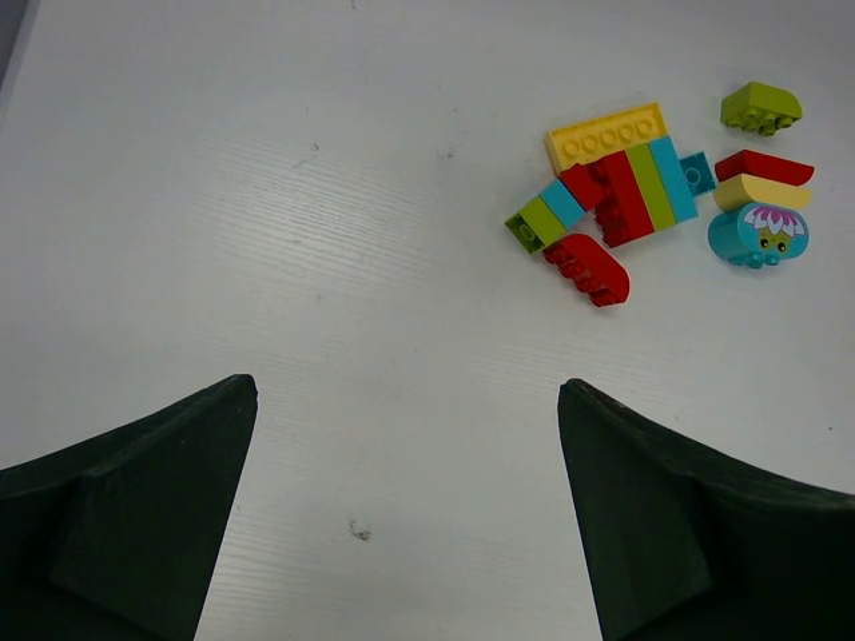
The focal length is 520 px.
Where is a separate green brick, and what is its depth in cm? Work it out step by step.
Position in the image: (762, 108)
Endpoints: (756, 132), (768, 86)
Size in the image = √((768 - 756)² + (132 - 86)²) = 48 px
Actual size ≈ 3.5 cm
Distance from the camera = focal length × actual size / size in the image = 520 × 3.5 / 48 = 37.9 cm
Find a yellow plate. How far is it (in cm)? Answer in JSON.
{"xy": [608, 134], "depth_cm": 38.8}
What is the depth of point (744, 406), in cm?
40.6
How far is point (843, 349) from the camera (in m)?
0.426
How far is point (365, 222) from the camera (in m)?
0.365
